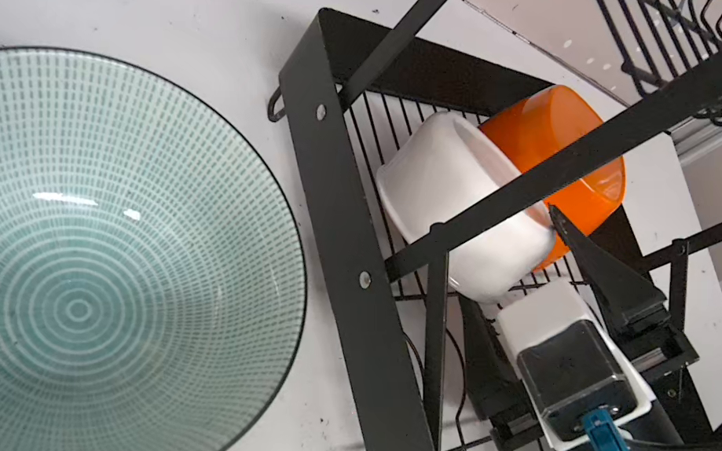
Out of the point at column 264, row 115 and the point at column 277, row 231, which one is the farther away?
The point at column 264, row 115
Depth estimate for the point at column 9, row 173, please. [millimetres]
159 millimeters
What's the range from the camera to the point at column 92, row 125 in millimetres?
168 millimeters
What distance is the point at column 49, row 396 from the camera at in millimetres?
149 millimeters
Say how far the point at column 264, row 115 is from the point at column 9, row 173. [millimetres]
210 millimeters
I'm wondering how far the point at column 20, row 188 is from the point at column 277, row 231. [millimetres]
78 millimeters
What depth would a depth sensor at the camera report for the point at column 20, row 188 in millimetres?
162 millimeters
